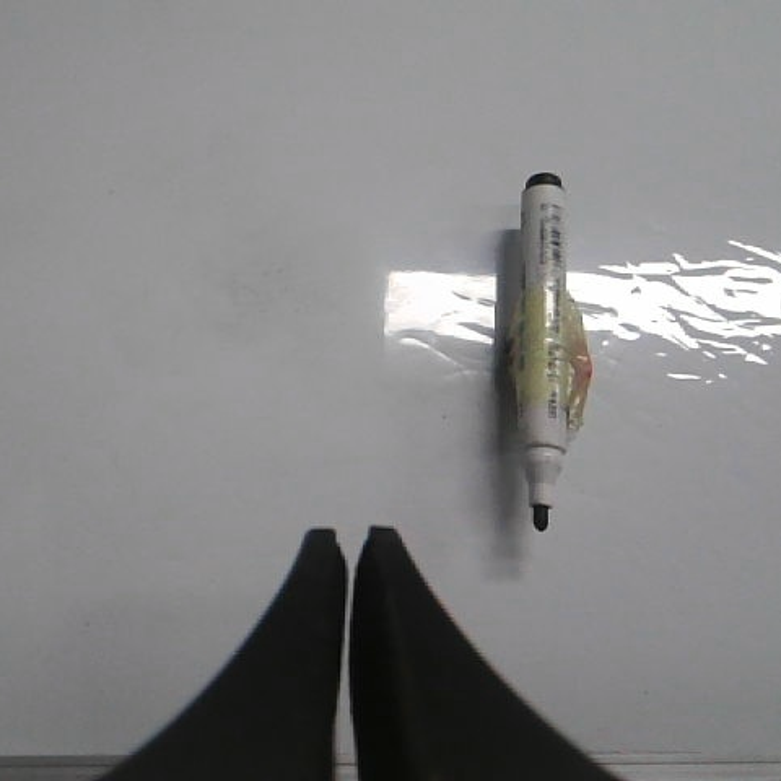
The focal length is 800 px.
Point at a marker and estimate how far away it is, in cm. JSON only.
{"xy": [542, 375], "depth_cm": 26.2}
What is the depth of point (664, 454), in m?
0.281
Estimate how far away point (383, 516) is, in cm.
26.9
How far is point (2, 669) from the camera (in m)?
0.247
